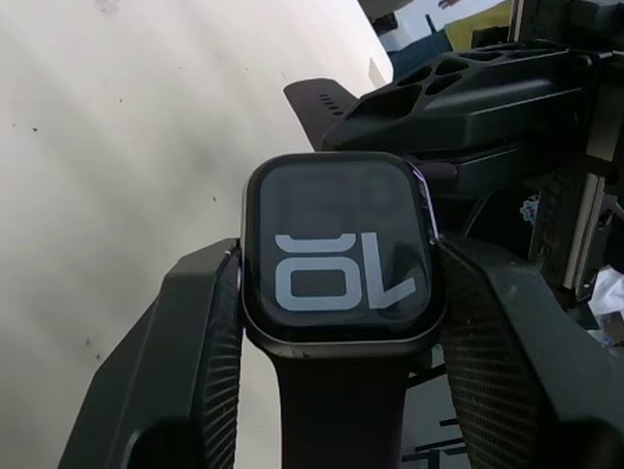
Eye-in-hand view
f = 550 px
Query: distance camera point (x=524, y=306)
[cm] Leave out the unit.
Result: 6.9
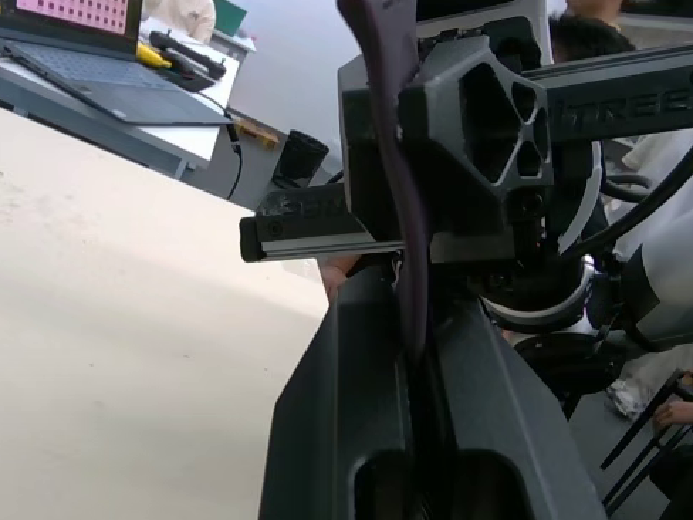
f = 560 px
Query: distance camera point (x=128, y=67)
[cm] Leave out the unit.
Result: 98.2
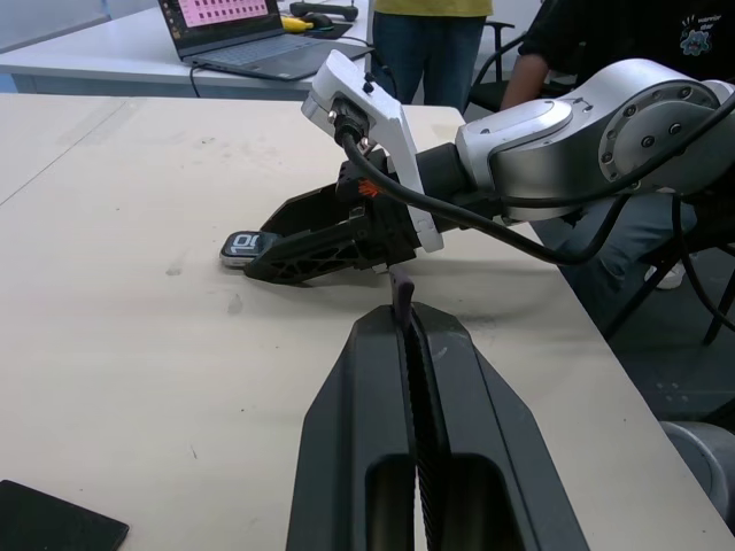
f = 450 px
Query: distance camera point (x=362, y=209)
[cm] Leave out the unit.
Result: 24.3
